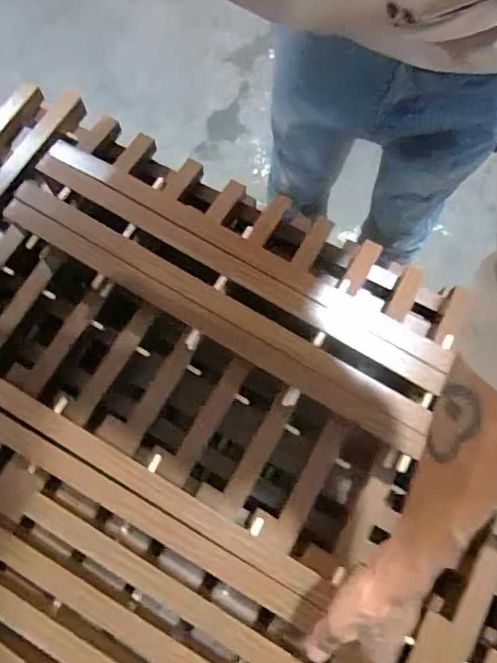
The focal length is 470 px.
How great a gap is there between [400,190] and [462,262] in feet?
2.364

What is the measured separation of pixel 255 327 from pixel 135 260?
15.9 centimetres

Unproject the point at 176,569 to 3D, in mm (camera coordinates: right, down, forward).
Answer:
(-79, 259, 536)

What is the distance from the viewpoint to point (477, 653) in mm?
535

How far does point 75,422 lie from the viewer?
54.4cm

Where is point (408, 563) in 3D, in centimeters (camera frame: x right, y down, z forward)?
(11.8, 17.1, 37.2)

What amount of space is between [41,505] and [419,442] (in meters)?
0.414

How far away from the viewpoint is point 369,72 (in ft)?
1.860

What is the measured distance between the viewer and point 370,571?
0.408 meters

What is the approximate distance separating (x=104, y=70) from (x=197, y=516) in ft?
4.930

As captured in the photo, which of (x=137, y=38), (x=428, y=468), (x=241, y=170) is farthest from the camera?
(x=137, y=38)

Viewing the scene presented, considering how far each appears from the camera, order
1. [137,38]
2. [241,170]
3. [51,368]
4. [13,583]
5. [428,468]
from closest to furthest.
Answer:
[428,468], [13,583], [51,368], [241,170], [137,38]

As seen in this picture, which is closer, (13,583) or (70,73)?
(13,583)

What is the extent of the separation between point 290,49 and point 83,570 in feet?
2.230

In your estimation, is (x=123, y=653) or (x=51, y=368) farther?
(x=51, y=368)

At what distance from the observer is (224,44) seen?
1.438 m

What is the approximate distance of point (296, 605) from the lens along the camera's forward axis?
19.37 inches

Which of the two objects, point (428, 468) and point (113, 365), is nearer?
point (428, 468)

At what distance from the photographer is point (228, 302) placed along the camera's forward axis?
53.3 cm

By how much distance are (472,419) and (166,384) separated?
0.362 meters

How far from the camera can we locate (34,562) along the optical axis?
1.695 feet

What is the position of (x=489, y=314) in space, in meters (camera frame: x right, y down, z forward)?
(0.140, -0.011, 0.281)

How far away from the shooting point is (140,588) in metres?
0.522
